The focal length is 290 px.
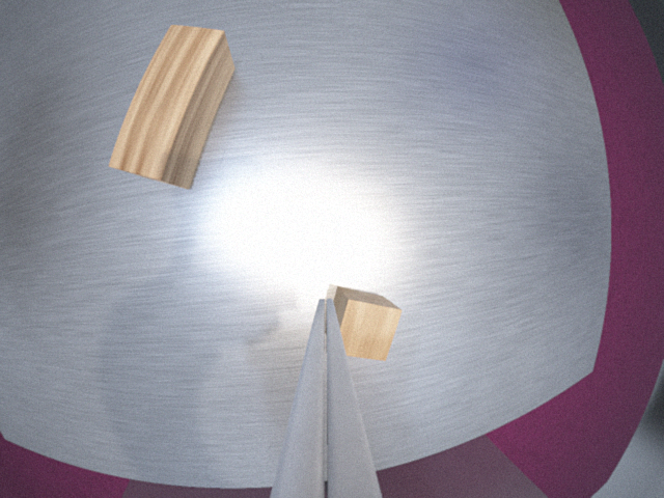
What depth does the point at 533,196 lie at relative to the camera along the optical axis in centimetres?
23.2

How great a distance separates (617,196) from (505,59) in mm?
1879

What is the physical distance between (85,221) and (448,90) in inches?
12.53

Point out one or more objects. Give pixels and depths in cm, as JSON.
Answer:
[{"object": "block", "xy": [365, 323], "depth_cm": 17.4}]

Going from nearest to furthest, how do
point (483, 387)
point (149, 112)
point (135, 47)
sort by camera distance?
point (149, 112), point (135, 47), point (483, 387)

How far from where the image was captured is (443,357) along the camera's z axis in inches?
9.01

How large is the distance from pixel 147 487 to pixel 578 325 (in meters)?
0.92

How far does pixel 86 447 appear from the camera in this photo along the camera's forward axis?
0.18 meters

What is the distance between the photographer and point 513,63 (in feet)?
0.71

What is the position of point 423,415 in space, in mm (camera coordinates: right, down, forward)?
(87, 158, 233)

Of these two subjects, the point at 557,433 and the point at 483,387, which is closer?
the point at 483,387

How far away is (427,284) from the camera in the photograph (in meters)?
0.22

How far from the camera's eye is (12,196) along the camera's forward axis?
5.84 inches

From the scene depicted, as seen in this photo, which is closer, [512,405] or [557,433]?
[512,405]

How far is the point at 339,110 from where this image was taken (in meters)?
0.20

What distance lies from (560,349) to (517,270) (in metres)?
0.15

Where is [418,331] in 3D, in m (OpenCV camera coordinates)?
(0.071, 0.067, 0.222)

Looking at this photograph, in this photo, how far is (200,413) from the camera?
0.650 feet
